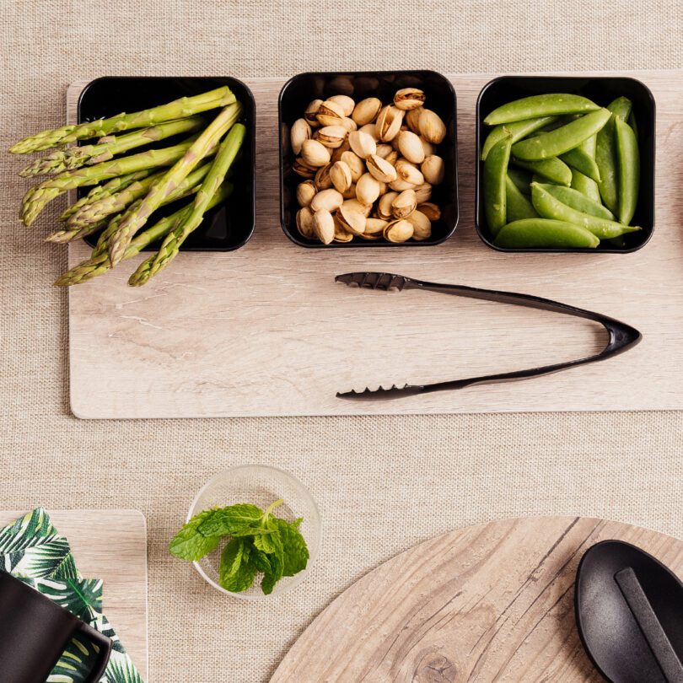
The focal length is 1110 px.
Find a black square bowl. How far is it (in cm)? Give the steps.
Pixel: (384, 93)
Edge pixels: (280, 120), (457, 162)
Apparent size = sqrt((457 - 280)^2 + (162 - 120)^2) = 182 px
Actual size: about 11.7 cm
Distance from the camera = focal length * actual size / apparent size = 1110 * 11.7 / 182 = 71.4 cm
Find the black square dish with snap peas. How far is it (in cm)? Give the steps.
Pixel: (565, 164)
Edge pixels: (477, 158), (653, 169)
Apparent size = sqrt((653 - 477)^2 + (169 - 158)^2) = 176 px
Actual size: about 11.2 cm
Distance from the camera = focal length * actual size / apparent size = 1110 * 11.2 / 176 = 70.6 cm
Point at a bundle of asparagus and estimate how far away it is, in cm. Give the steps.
Pixel: (136, 180)
Edge pixels: (26, 225), (244, 127)
Apparent size = sqrt((244 - 26)^2 + (225 - 127)^2) = 239 px
Actual size: about 14.9 cm
Distance from the camera = focal length * actual size / apparent size = 1110 * 14.9 / 239 = 69.2 cm
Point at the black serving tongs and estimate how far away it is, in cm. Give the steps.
Pixel: (527, 300)
Edge pixels: (335, 280), (641, 338)
Apparent size = sqrt((641 - 335)^2 + (338 - 280)^2) = 311 px
Actual size: about 20.5 cm
Distance from the camera = focal length * actual size / apparent size = 1110 * 20.5 / 311 = 73.2 cm
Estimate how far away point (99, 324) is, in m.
0.74
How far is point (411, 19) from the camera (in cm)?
74.8
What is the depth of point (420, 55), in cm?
74.7
